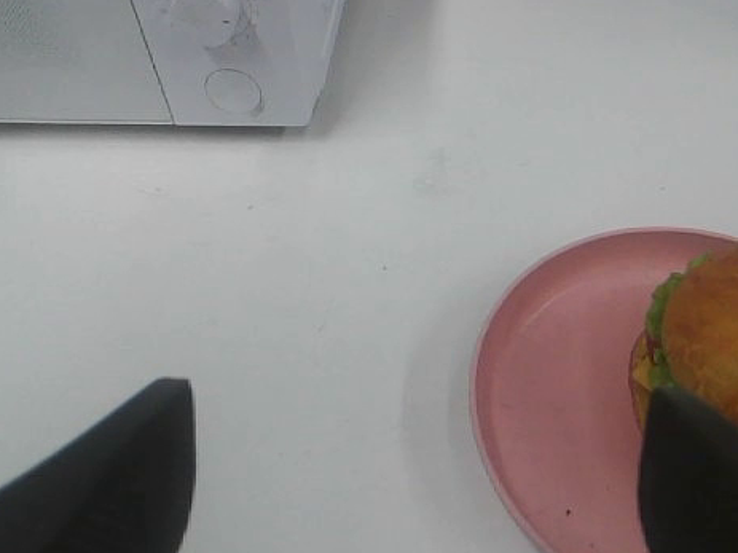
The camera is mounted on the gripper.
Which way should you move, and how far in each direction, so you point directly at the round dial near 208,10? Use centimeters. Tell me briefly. 11.4 centimeters left and 2.9 centimeters up.
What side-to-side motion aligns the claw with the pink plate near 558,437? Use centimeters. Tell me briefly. Around 6.8 centimeters right.
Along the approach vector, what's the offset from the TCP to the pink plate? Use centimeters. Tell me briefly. Approximately 22.0 centimeters.
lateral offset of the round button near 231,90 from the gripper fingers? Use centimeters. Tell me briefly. 11.4 centimeters left.
